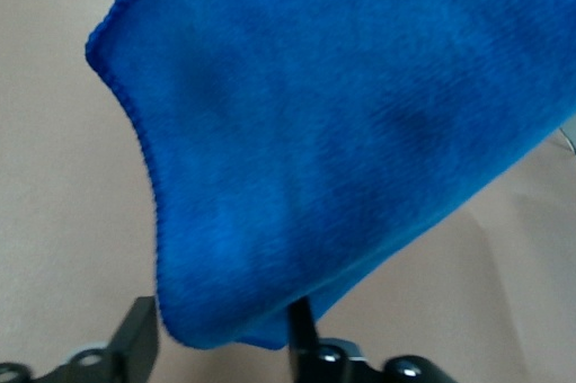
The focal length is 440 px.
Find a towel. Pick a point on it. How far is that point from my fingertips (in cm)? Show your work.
Where the fingertips would meet: pixel (222, 317), depth ≈ 16.4 cm
Towel: pixel (345, 49), depth ≈ 12.8 cm
Forward = object depth - fingertip depth = 12.8 - 16.4 = -3.6 cm
Right of the fingertips ≈ 3.8 cm
Down from the fingertips ≈ -9.3 cm
Straight-line distance = √(forward² + right² + down²) = √((-3.6)² + 3.8² + (-9.3)²) = 10.7 cm
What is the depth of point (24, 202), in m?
0.325
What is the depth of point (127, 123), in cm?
40.8
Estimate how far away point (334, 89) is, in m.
0.129
